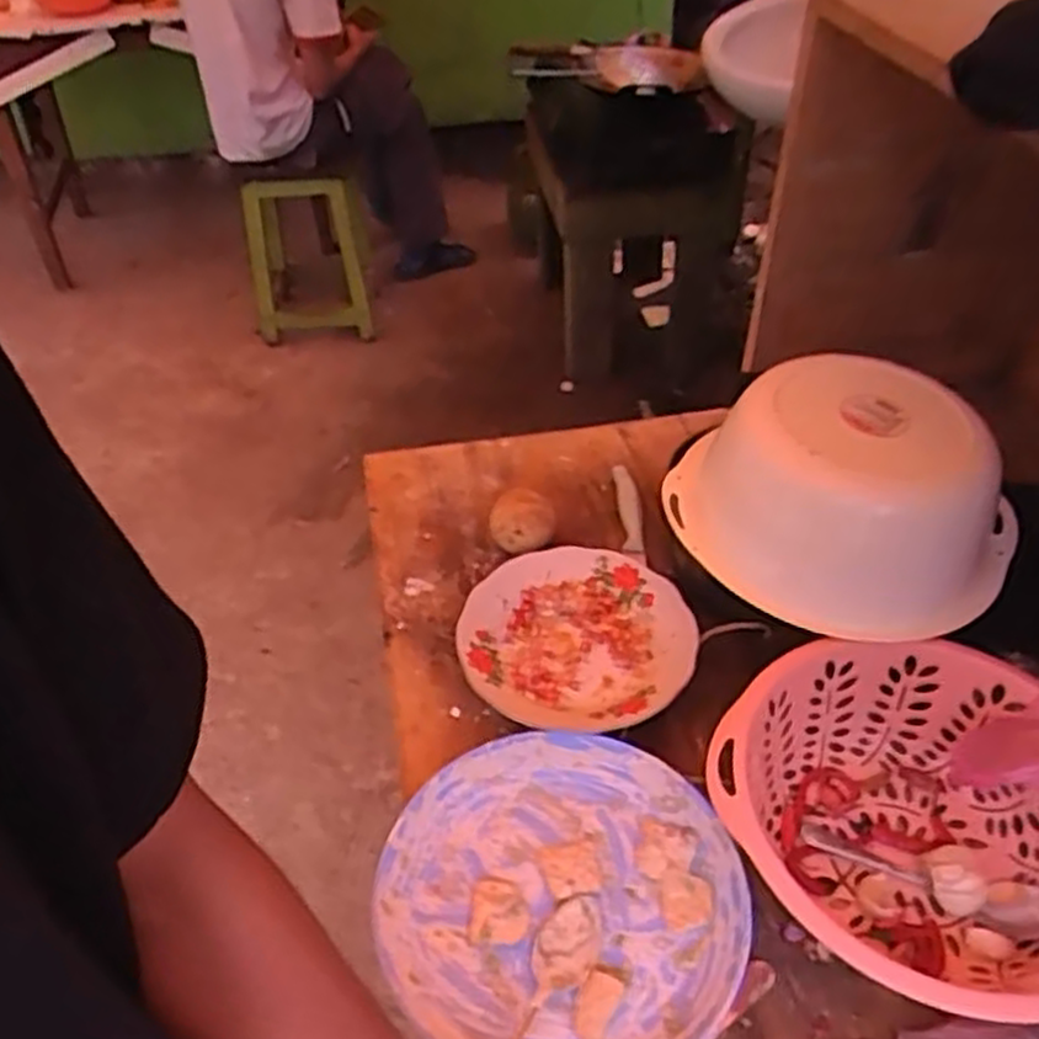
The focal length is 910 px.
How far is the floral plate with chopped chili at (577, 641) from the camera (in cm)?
72.5
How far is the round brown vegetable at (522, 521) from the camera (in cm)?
81.9
